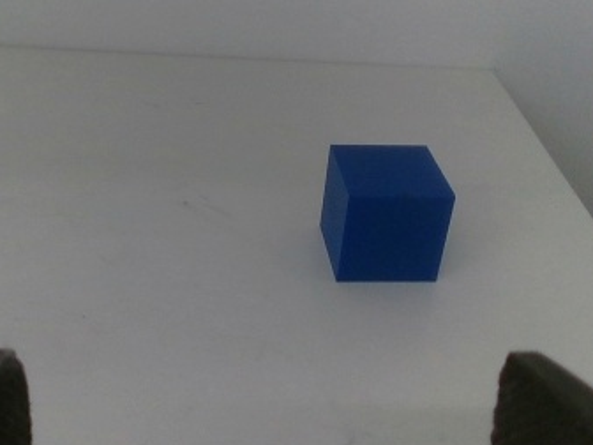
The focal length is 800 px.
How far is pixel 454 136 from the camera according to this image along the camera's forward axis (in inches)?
22.37

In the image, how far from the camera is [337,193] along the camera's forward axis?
40.0cm

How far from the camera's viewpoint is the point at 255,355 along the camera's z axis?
1.184 ft

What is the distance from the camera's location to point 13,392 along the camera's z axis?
4.13 inches

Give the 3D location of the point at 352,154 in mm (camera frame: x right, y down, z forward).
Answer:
(28, -35, 410)

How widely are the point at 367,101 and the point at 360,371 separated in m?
0.28

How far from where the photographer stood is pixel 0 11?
2.029ft

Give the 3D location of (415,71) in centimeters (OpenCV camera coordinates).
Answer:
(9.6, -12.3, 65.7)

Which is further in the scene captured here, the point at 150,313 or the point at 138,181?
the point at 138,181

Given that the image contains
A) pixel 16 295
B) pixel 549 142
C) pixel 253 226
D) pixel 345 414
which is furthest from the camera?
pixel 549 142

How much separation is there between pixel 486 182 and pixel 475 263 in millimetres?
92

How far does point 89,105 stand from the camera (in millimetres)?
536

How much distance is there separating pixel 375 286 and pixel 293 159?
0.13 m

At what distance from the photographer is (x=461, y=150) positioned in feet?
1.81

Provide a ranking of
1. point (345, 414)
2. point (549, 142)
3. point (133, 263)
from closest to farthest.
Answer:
1. point (345, 414)
2. point (133, 263)
3. point (549, 142)

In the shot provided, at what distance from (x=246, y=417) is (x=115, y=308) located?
8.6cm

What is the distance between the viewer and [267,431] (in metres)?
0.33

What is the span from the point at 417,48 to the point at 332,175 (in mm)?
283

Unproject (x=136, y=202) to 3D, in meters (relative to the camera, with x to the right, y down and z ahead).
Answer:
(-0.091, -0.011, 0.447)

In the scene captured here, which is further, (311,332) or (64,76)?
(64,76)

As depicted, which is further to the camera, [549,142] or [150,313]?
[549,142]

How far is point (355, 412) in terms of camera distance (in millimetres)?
342

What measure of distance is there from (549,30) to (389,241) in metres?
0.34
